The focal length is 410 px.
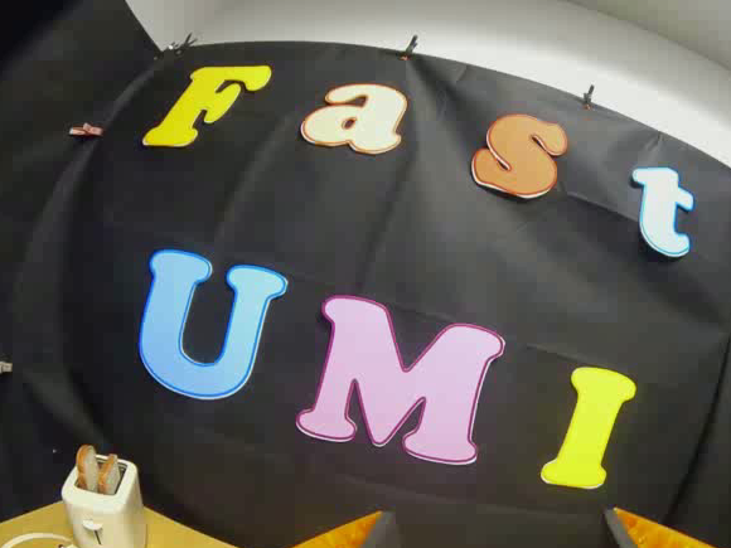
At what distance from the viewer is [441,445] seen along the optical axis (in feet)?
2.300

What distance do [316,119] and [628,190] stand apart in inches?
29.44

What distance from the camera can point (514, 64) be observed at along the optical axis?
976 millimetres

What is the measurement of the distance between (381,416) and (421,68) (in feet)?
3.008

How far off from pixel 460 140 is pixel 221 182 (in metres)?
0.533

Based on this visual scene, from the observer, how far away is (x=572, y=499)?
0.646 meters

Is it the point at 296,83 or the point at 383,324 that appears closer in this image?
the point at 383,324

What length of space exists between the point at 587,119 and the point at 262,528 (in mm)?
1310

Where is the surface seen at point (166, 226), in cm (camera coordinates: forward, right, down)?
(86.7, -46.5, -14.3)

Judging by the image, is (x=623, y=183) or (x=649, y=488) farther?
(x=623, y=183)

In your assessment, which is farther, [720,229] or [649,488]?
[720,229]

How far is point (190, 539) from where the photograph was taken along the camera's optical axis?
631 millimetres

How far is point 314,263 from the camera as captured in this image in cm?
81.5

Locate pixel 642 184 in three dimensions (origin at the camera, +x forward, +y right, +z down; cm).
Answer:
(81.8, 63.2, -28.3)

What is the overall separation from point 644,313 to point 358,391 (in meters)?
0.638

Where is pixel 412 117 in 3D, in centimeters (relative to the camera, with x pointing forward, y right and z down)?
(88.0, 7.7, -40.7)

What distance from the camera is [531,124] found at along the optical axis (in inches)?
34.19

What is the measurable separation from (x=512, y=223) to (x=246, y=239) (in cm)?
54.6

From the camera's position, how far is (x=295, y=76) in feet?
3.092

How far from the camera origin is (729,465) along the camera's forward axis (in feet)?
1.853

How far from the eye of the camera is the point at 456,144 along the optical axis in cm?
86.1
